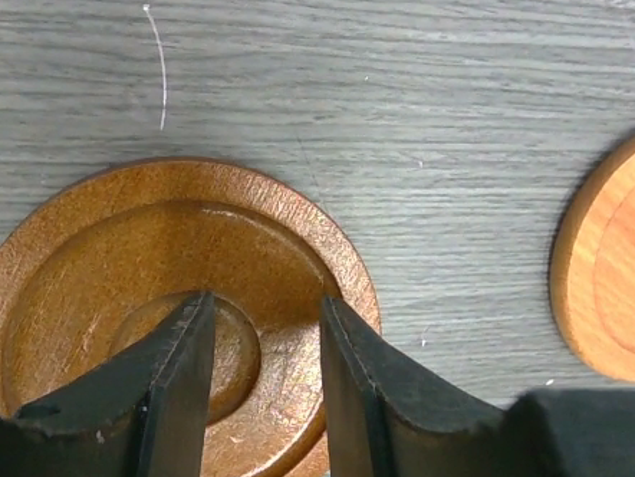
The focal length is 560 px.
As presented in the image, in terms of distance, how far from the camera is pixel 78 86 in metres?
0.129

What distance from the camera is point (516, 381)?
0.194m

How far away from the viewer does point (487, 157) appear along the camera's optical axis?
16.8cm

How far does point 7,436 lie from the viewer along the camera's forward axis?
0.039 m

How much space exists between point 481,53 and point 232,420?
0.122m

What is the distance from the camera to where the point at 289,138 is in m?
0.148

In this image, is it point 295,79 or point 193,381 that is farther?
point 295,79

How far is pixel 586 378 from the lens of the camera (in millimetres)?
204

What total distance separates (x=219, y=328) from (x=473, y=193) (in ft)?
0.274

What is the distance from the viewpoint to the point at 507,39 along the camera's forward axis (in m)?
0.160

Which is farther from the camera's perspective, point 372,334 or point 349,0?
point 349,0

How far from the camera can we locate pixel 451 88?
0.520ft

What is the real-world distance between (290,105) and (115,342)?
0.075m

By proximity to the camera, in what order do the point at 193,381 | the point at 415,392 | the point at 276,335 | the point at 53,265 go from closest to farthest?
the point at 415,392
the point at 193,381
the point at 53,265
the point at 276,335

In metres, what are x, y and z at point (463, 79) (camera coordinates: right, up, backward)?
(0.040, 0.044, -0.159)

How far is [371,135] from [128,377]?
0.096 meters

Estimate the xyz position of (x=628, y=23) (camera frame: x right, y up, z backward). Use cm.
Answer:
(9.1, 6.3, -17.0)

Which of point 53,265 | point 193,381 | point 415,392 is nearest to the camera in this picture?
point 415,392

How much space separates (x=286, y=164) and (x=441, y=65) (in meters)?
0.051

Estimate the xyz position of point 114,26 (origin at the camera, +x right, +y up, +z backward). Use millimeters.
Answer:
(-47, 50, -128)

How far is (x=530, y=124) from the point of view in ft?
0.555

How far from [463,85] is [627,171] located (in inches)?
2.35
